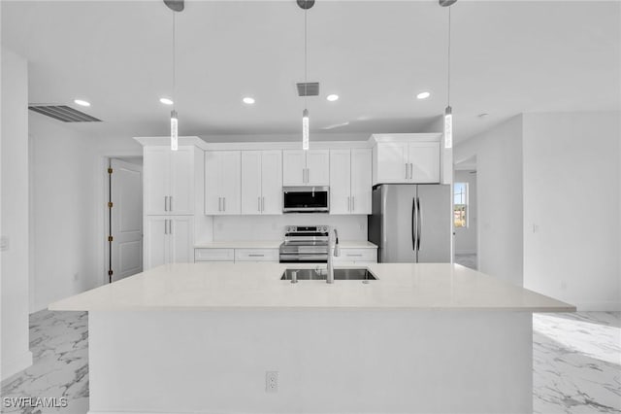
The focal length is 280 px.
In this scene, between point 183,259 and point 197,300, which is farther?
point 183,259

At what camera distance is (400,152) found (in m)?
3.78

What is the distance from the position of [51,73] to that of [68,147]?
208cm

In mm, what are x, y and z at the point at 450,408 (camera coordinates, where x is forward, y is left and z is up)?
(1604, -814, -1170)

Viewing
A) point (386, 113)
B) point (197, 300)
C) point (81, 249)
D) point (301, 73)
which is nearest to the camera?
point (197, 300)

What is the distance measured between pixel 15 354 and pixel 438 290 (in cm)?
329

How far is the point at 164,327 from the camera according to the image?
1.65m

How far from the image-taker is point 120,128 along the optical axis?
422cm

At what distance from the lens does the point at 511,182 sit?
400cm

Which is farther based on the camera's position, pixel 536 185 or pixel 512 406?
pixel 536 185

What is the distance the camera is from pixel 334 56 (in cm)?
228

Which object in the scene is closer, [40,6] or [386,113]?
[40,6]

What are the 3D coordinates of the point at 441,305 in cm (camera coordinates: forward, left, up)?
(138, -65, -49)

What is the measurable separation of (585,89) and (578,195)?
1.47m

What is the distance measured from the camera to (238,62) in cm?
237

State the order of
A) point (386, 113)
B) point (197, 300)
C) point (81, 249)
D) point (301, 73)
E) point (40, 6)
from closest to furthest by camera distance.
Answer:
1. point (197, 300)
2. point (40, 6)
3. point (301, 73)
4. point (386, 113)
5. point (81, 249)

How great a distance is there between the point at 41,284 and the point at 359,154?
15.7 feet

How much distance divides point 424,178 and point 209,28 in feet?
9.99

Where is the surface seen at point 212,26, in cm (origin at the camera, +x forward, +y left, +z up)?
(191, 68, 125)

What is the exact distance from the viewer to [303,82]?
8.89 feet

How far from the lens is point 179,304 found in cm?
140

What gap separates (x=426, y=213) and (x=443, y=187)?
1.38ft

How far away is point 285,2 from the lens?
170 cm
